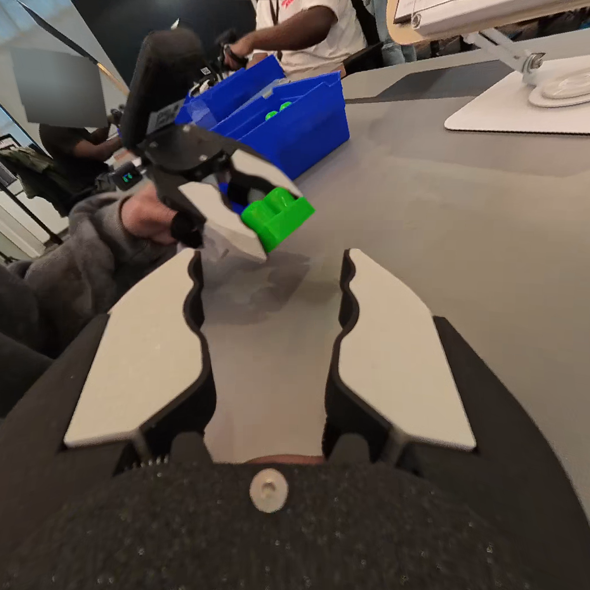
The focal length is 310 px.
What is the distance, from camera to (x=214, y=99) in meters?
0.886

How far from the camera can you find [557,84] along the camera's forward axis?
1.169 feet

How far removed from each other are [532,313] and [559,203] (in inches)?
4.50

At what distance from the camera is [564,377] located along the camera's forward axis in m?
0.180

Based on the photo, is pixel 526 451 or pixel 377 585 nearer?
pixel 377 585

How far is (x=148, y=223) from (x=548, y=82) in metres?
0.484

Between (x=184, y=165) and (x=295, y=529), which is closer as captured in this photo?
(x=295, y=529)

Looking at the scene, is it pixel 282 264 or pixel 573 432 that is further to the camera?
pixel 282 264

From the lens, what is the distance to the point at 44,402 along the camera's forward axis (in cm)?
6.4

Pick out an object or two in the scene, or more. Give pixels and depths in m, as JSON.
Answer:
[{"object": "blue bin", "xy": [304, 135], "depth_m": 0.473}]

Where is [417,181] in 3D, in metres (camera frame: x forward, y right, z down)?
(0.359, 0.137, -0.131)

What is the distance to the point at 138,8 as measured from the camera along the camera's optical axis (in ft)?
9.318

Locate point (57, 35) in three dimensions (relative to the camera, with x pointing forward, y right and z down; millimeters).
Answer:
(933, -802, -875)

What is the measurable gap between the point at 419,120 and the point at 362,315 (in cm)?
49.0

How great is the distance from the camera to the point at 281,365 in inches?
10.14

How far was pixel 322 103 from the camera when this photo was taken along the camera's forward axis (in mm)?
463

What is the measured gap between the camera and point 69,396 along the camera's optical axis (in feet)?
0.215

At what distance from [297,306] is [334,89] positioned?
372mm
